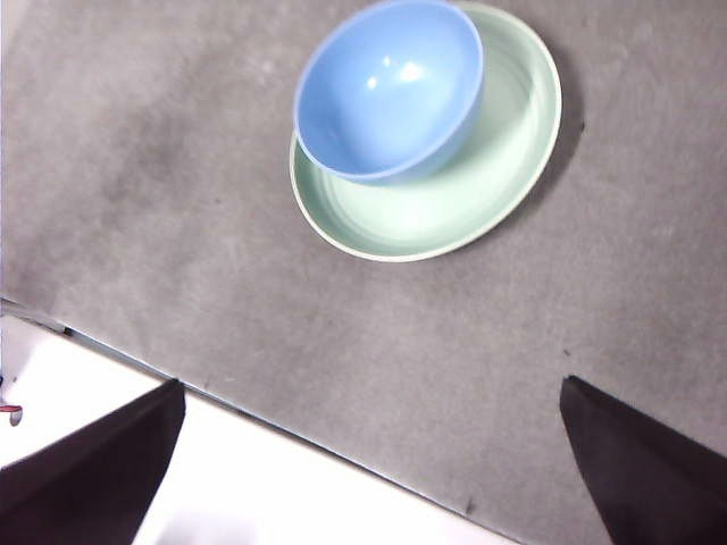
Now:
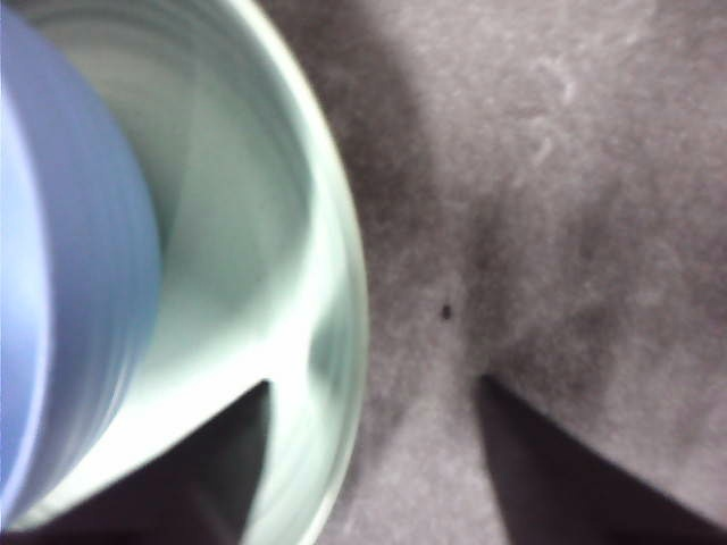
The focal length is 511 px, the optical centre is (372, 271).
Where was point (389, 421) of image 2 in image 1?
[557, 167]
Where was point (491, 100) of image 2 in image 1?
[597, 53]
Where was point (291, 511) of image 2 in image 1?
[521, 183]
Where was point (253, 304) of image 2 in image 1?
[497, 134]
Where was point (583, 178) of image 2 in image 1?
[632, 72]
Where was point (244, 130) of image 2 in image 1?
[498, 75]
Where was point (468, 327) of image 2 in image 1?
[591, 126]
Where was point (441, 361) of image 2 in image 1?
[580, 140]
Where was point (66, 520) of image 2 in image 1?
on the gripper
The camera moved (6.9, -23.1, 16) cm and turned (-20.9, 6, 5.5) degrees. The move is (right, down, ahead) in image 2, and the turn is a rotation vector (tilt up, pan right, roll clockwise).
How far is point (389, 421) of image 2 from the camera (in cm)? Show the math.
Same point in image 1: (557, 167)
Lens distortion: small
With the camera's turn undone = (557, 167) rotated by (20.9, -6, -5.5) degrees = (501, -64)
Shift in y = -64 - 421 = -485 px
Pixels from centre = -64 - 271 = -335 px
Depth = (focal length · move down - pixels from centre · move ahead) / shift = (511 · (-23.1) - (-335) · 16) / (-485) = (-11804.1 - (-5360)) / (-485) = -6444.1 / (-485) = 13.3 cm
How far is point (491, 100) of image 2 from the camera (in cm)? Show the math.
Same point in image 1: (597, 53)
Lens distortion: small
With the camera's turn undone = (597, 53) rotated by (20.9, -6, -5.5) degrees = (551, -230)
Shift in y = -230 - 100 = -330 px
Pixels from centre = -230 - 271 = -501 px
Depth = (focal length · move down - pixels from centre · move ahead) / shift = (511 · (-23.1) - (-501) · 16) / (-330) = (-11804.1 - (-8016)) / (-330) = -3788.1 / (-330) = 11.5 cm
